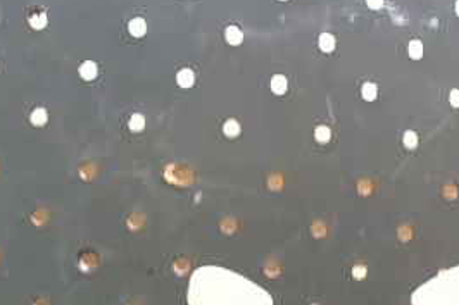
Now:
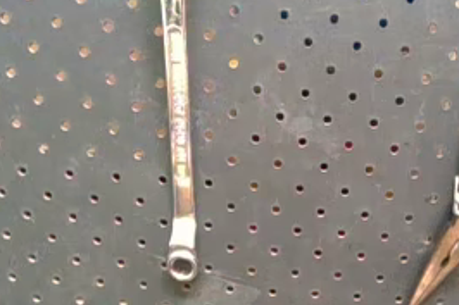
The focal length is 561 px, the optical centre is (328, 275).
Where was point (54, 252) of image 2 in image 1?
out of view
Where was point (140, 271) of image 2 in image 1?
out of view
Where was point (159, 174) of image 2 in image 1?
out of view
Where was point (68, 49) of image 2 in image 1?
out of view
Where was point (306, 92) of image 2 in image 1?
out of view
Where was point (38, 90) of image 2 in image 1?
out of view
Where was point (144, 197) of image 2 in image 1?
out of view
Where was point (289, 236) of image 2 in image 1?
out of view
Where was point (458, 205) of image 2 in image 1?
out of view
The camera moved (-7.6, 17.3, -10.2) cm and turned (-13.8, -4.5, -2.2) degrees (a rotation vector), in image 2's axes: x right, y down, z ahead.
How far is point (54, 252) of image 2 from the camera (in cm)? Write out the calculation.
Same point in image 1: out of view, so can't triangulate
Estimated depth ≈ 33.1 cm
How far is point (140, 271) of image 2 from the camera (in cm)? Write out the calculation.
Same point in image 1: out of view, so can't triangulate
Estimated depth ≈ 33.8 cm
